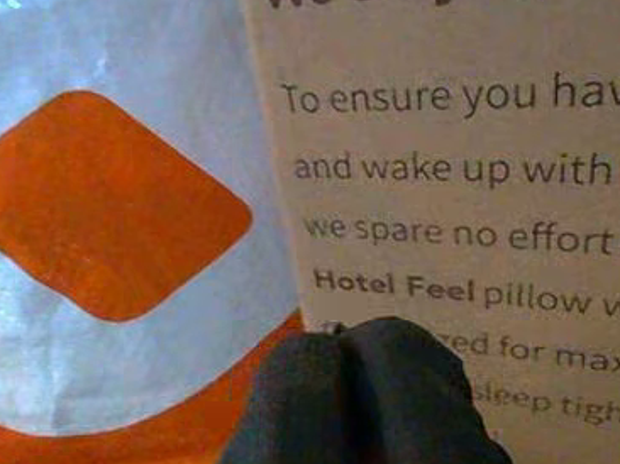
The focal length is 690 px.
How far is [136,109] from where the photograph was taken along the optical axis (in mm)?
164

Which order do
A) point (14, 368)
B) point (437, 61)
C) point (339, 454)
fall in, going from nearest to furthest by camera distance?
1. point (339, 454)
2. point (437, 61)
3. point (14, 368)

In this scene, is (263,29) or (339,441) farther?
(263,29)

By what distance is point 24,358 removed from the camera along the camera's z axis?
191mm

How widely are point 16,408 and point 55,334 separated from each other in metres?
0.034

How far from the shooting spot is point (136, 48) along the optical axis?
0.522 feet

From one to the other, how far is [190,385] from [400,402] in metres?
0.136

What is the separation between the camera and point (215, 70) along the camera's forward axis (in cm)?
16.6

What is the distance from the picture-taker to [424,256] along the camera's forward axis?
0.141 m

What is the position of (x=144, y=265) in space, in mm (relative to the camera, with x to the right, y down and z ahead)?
(-44, 9, 180)

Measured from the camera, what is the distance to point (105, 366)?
0.192 meters

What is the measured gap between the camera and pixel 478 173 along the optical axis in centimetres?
12.7

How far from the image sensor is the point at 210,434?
208mm

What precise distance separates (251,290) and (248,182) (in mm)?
32

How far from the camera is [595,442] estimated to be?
15.0 cm

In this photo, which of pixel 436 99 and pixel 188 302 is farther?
pixel 188 302

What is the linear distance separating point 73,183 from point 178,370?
62 mm

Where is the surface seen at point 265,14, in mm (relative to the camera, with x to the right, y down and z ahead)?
(-8, -39, 128)

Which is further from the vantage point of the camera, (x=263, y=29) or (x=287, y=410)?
(x=263, y=29)

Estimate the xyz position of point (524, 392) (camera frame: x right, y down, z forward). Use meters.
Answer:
(0.047, 0.035, 0.150)

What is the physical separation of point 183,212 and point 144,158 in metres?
0.017

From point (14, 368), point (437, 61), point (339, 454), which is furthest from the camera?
point (14, 368)

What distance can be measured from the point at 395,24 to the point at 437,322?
2.48 inches
